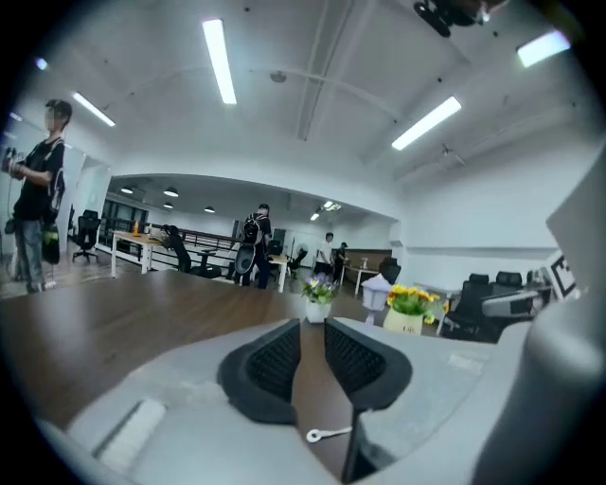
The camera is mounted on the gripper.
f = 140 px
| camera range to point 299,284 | 13.1ft |
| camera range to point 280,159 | 8.8ft |
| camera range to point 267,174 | 8.8ft |
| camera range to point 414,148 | 6.8ft |
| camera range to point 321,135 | 8.5ft |
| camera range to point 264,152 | 8.6ft |
